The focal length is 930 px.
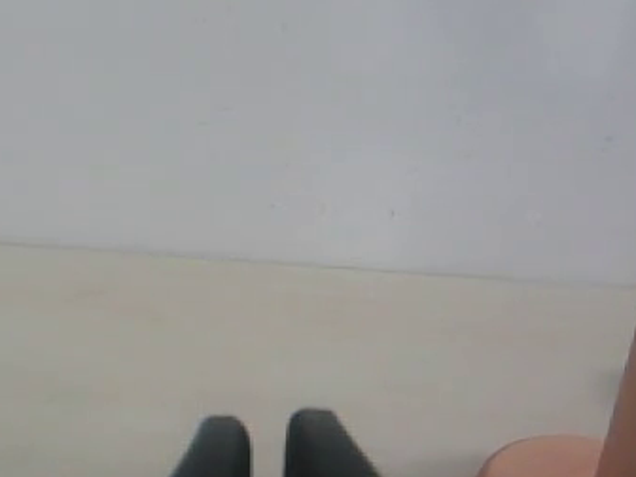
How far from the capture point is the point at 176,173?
68.3 cm

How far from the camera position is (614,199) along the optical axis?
71.6 cm

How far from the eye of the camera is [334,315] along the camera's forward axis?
0.648 m

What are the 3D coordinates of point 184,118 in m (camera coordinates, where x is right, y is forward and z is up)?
(-0.096, 0.667, 0.086)

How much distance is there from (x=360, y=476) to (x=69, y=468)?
39.2cm

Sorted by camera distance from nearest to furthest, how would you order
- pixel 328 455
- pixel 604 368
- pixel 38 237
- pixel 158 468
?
pixel 328 455
pixel 158 468
pixel 604 368
pixel 38 237

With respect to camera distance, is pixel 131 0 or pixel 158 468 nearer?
pixel 158 468

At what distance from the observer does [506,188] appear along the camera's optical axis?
27.81 inches

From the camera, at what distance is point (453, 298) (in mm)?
696

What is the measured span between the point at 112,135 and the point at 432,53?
234 mm

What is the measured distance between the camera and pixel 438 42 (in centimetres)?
65.8

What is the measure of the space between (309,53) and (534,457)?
32.0cm

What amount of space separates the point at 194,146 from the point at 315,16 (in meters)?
0.126

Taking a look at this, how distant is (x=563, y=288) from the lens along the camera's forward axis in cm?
73.6

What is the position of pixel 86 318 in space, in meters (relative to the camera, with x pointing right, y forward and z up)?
(-0.153, 0.604, -0.053)

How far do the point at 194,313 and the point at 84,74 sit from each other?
0.605 ft

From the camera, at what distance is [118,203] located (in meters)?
0.690

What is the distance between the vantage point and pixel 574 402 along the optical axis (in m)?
0.575

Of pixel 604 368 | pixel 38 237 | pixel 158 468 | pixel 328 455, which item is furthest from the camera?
pixel 38 237

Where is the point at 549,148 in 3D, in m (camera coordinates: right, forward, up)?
(0.169, 0.695, 0.065)

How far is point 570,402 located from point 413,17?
276 millimetres

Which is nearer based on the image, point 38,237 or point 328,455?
point 328,455

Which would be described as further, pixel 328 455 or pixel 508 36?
pixel 508 36
